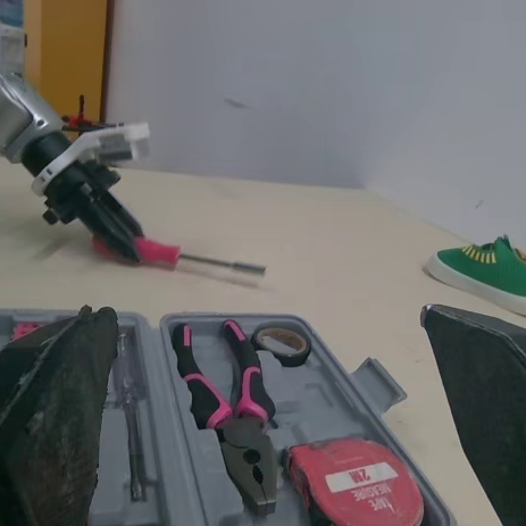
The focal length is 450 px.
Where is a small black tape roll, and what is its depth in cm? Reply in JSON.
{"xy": [289, 343], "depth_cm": 33.5}
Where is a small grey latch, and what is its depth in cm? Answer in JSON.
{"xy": [382, 389], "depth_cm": 28.1}
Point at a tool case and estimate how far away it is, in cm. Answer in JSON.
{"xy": [192, 504], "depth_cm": 19.4}
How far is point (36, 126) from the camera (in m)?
0.385
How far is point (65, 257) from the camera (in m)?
0.413
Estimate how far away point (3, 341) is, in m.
0.285
